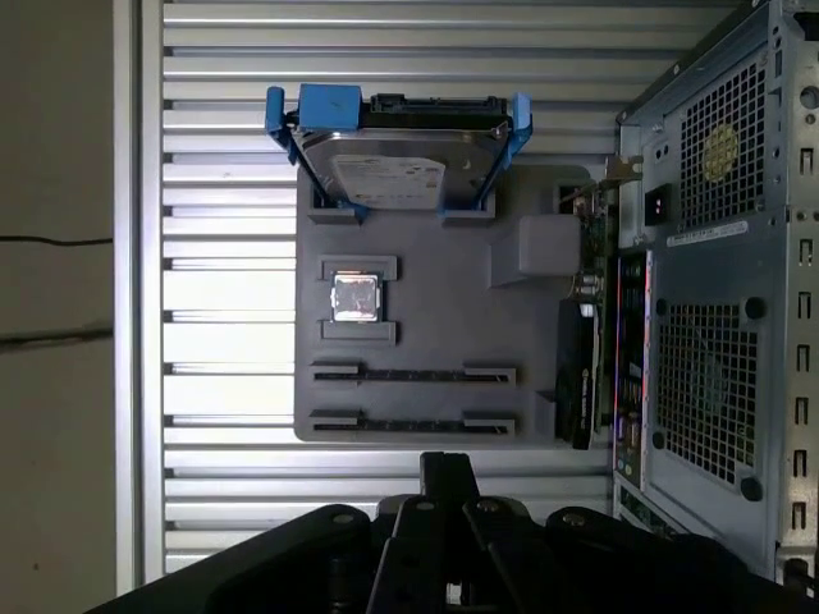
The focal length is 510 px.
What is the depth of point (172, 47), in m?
0.377
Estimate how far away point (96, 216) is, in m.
1.181
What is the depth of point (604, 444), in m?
0.381
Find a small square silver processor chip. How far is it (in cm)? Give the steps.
Pixel: (356, 291)
Edges: (330, 297), (379, 297)
Size in pixels = 379 - 330 = 49 px
True size ≈ 3.4 cm
Depth = focal length * true size / size in pixels = 510 * 3.4 / 49 = 35.4 cm
